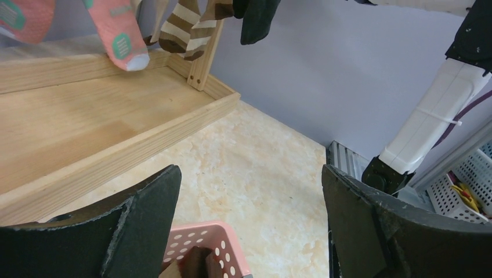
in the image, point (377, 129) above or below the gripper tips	above
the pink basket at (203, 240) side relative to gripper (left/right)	left
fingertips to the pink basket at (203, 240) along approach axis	1.5 centimetres
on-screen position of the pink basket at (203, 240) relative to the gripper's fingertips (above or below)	below
